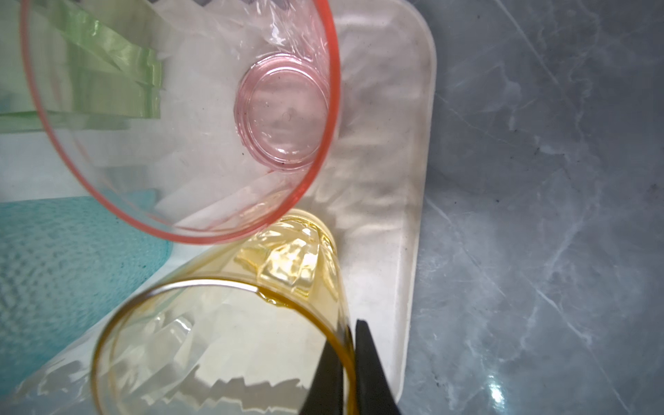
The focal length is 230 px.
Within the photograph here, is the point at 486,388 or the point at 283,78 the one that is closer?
the point at 283,78

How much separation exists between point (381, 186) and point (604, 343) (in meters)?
0.198

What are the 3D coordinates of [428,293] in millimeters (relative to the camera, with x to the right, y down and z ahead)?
(60, 64, 171)

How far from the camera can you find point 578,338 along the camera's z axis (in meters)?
0.171

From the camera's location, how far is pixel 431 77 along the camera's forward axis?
12.9 centimetres

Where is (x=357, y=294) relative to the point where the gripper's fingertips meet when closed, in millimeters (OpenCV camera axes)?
(9, 14, 77)

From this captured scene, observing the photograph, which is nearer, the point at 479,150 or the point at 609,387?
the point at 479,150

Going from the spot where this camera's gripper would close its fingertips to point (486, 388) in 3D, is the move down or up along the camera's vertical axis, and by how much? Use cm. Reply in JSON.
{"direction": "down", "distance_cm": 9.0}

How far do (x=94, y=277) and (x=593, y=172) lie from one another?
0.287 m

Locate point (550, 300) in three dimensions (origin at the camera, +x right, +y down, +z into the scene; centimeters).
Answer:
(14.4, 6.7, 16.6)

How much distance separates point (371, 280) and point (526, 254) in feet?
0.350

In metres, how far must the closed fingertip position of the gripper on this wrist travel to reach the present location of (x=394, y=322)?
0.094

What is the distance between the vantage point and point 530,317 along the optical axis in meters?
0.170

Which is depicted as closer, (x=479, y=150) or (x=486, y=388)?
(x=479, y=150)

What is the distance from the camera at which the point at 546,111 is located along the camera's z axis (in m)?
0.141

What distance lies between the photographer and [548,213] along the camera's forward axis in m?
0.154

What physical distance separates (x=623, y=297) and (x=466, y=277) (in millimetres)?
108

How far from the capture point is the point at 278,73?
14.3 centimetres

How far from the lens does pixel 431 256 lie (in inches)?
6.49

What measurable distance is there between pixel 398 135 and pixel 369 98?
2.7 centimetres

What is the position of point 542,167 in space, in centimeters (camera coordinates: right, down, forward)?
(12.3, -2.0, 14.8)

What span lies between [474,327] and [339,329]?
140 mm

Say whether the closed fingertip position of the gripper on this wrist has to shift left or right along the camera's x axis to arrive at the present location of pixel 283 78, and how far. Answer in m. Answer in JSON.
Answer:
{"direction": "left", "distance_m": 0.038}

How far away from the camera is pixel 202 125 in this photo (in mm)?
152

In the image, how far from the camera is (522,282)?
0.165m
